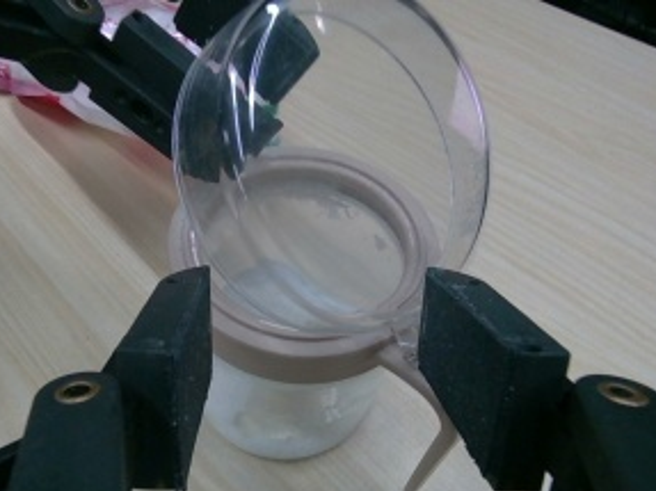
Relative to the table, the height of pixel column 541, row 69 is 0 centimeters.
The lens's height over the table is 20 centimeters.
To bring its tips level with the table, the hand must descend 11 centimeters.
